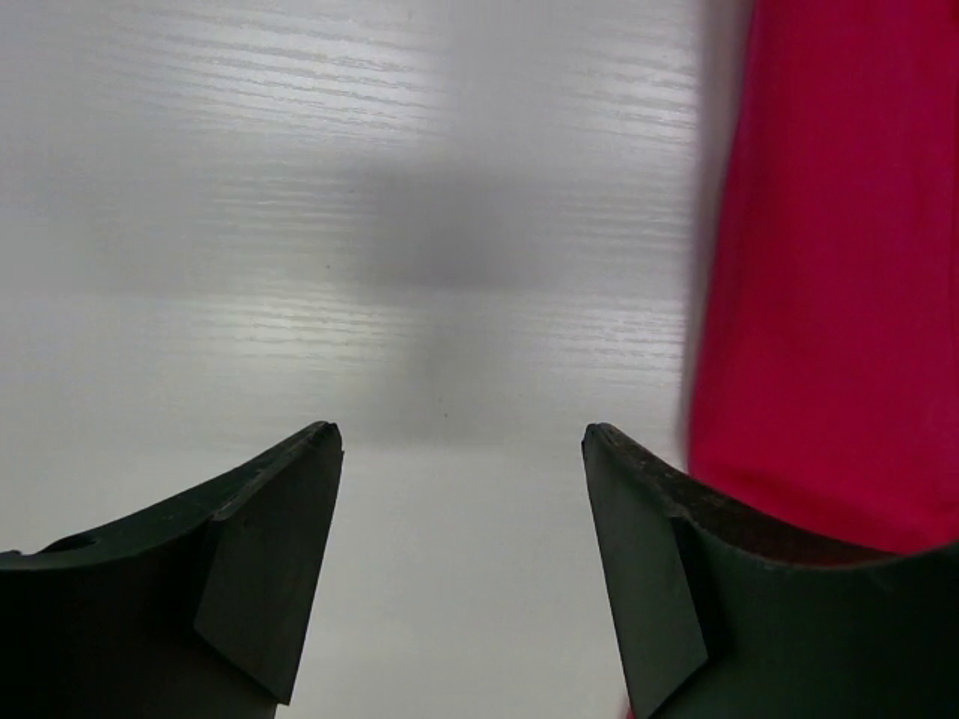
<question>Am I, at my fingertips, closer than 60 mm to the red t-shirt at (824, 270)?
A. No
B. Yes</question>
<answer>A</answer>
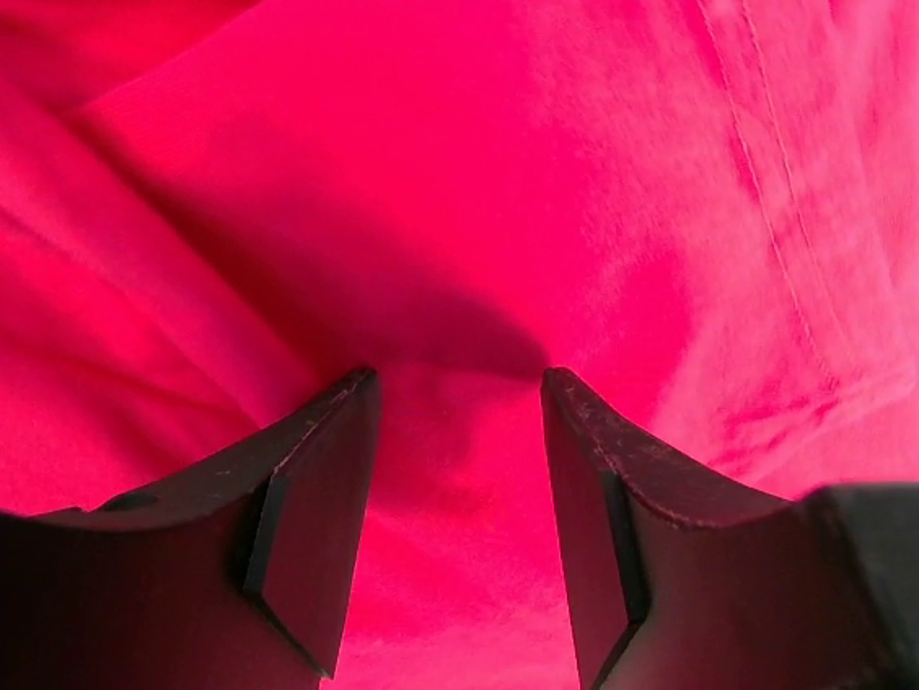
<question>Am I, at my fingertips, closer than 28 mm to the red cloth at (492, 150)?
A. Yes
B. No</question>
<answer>B</answer>
